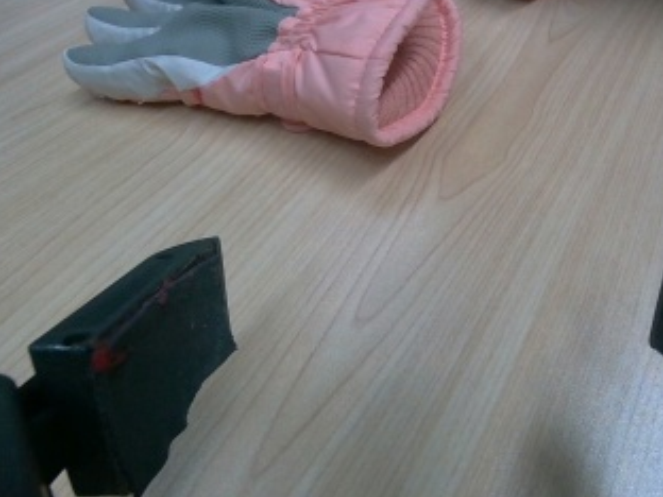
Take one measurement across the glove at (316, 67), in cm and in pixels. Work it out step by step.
Real size: about 19.1 cm
Edges: (66, 67), (455, 67)
Size in pixels = 455 - 66 = 389 px
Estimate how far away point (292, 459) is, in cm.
12.0
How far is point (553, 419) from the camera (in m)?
0.122
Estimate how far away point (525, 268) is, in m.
0.153
